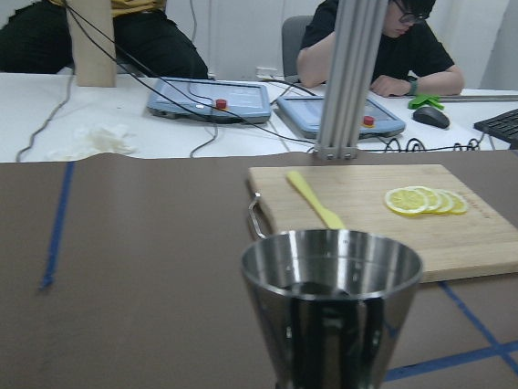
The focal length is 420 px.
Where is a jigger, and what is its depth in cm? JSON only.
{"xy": [349, 299], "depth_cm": 9.1}
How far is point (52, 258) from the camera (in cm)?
42.6
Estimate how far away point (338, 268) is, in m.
0.136
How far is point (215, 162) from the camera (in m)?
0.641
